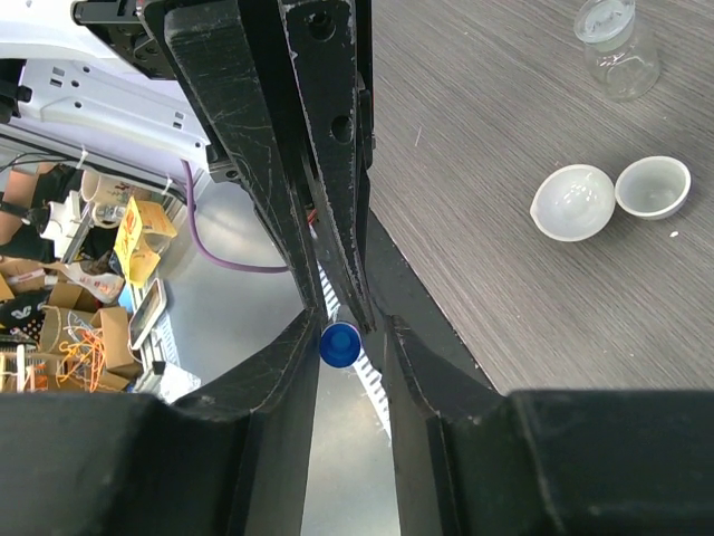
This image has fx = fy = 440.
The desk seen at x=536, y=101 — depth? It's roughly 42.0 centimetres from the lens.
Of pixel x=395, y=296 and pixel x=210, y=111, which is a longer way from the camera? Pixel x=395, y=296 is more distant.
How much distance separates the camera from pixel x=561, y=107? The camera is 40.2 centimetres from pixel x=561, y=107.
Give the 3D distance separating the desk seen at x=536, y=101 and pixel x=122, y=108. roughly 40.0 centimetres
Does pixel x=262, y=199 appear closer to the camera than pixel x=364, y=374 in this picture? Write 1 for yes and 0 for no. 1
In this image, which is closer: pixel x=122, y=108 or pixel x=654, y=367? I'd say pixel x=654, y=367.
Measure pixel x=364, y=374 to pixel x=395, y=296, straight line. Straight line: 9.7 centimetres.
